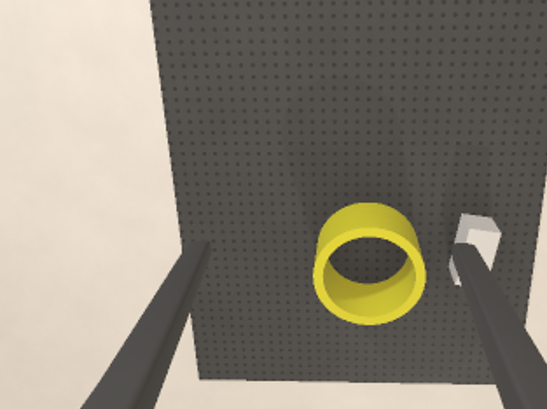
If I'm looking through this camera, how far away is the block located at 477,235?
Estimated at 37.0 centimetres.
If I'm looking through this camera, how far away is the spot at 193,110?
Estimated at 39.6 centimetres.
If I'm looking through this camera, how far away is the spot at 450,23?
Estimated at 33.2 centimetres.
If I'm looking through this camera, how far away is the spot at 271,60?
Estimated at 36.7 centimetres.
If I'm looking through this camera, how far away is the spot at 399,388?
Estimated at 48.7 centimetres.
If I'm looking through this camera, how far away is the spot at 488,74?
Estimated at 34.2 centimetres.
